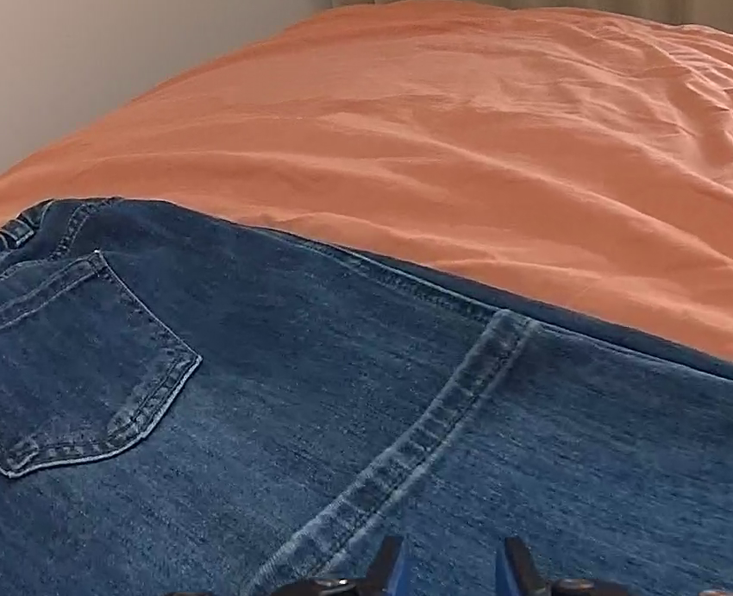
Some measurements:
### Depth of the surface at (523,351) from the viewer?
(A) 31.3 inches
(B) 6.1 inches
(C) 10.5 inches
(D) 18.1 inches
C

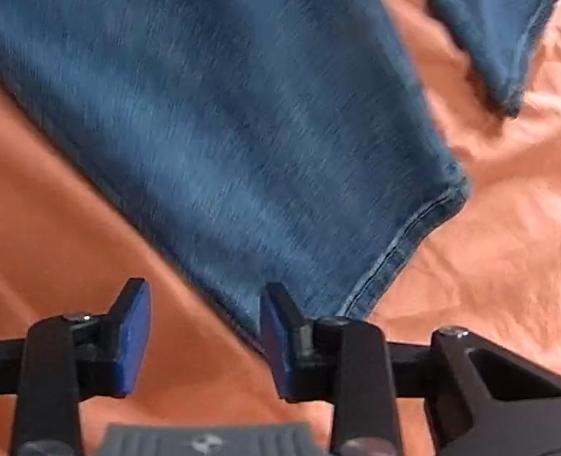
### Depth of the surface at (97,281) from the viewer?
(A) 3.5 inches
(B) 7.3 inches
B

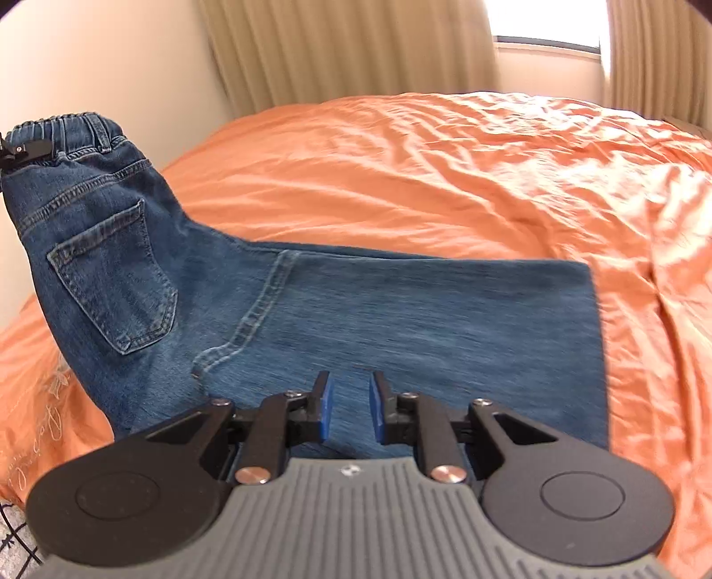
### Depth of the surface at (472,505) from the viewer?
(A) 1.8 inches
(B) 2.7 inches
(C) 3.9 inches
A

